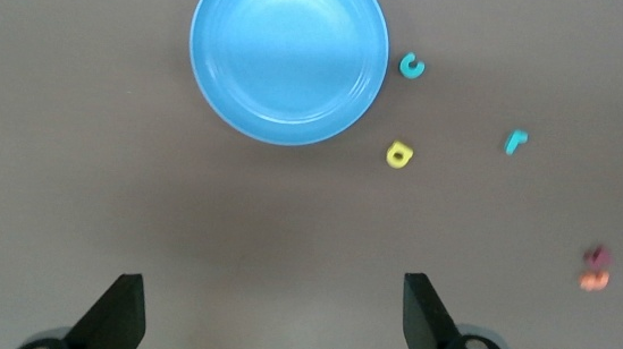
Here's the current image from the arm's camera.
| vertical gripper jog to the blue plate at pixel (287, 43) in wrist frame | 11 centimetres up. |
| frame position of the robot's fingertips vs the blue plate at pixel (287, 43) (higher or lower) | Lower. |
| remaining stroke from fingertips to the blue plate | 30 centimetres. |
